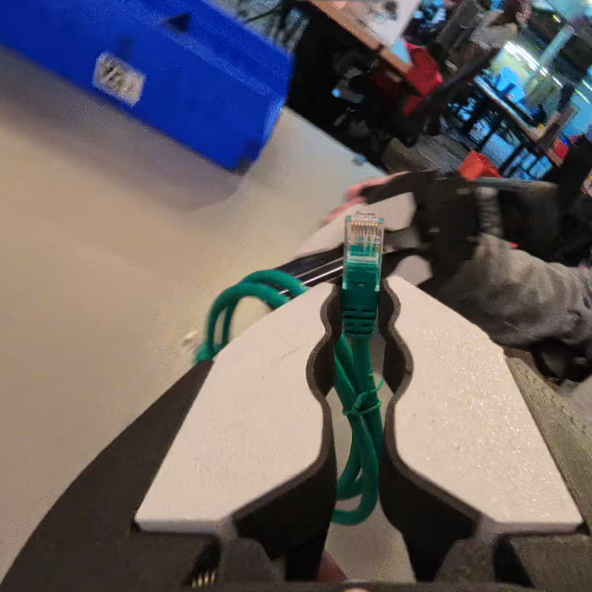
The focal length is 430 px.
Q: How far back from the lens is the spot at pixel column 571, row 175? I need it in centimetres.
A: The spot at pixel column 571, row 175 appears at a camera distance of 234.1 centimetres.
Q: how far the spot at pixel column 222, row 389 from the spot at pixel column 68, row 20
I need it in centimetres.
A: In the real scene, the spot at pixel column 222, row 389 and the spot at pixel column 68, row 20 are separated by 48.4 centimetres, point to point.
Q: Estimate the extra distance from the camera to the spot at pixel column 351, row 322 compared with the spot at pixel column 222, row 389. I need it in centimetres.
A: From the camera, the spot at pixel column 351, row 322 is more distant than the spot at pixel column 222, row 389 by 4.9 centimetres.
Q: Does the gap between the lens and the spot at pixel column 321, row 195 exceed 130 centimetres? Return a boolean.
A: False
